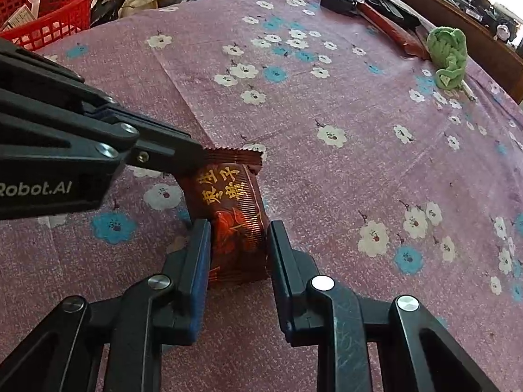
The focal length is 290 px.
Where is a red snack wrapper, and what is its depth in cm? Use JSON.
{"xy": [222, 193], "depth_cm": 12.9}
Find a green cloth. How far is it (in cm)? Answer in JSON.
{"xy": [445, 42], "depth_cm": 34.2}
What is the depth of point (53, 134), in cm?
6.3
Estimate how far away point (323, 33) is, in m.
0.339
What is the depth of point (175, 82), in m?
0.221
